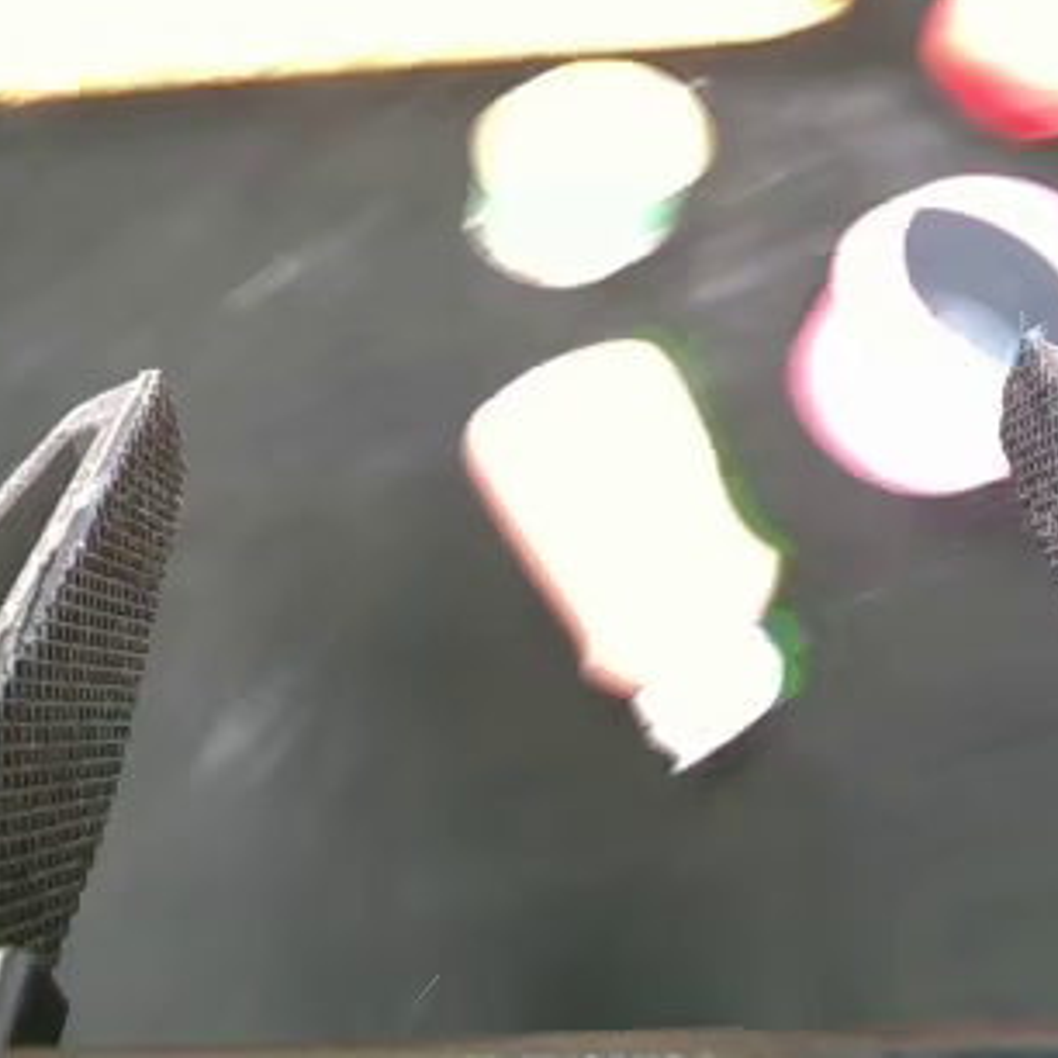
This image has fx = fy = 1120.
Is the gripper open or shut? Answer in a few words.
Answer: Open, fingers wide apart
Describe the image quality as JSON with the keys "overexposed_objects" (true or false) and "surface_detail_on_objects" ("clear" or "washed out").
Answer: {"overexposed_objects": true, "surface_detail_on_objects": "washed out"}
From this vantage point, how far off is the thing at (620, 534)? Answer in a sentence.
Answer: The photo places the thing at (620, 534) at a depth of 30.5 cm.
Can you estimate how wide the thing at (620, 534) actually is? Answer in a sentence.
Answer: The real width of the thing at (620, 534) is roughly 6.0 cm.
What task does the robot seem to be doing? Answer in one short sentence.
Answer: The gripper seems to be reaching toward objects on a dark surface, perhaps to pick one up.
